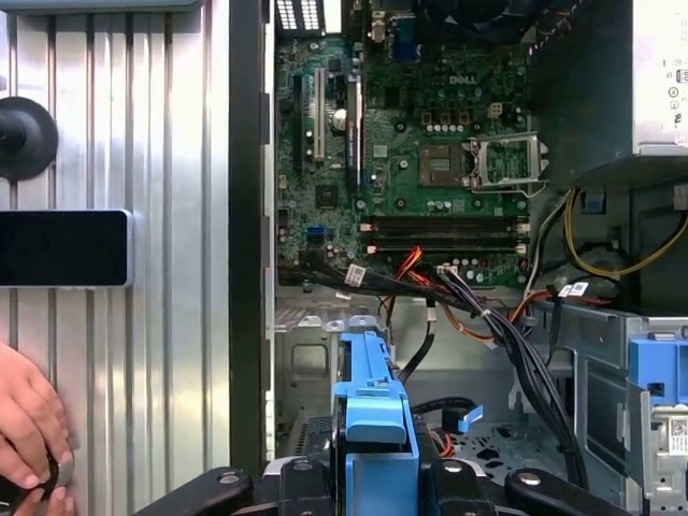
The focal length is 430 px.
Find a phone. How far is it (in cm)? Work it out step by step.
Pixel: (48, 247)
Endpoints: (66, 211), (66, 286)
Size in pixels = 286 - 211 = 75 px
Physical size: about 7.5 cm
Distance from the camera = focal length * physical size / size in pixels = 430 * 7.5 / 75 = 43.0 cm
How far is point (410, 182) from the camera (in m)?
0.42
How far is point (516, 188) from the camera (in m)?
0.41
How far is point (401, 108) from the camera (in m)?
0.41
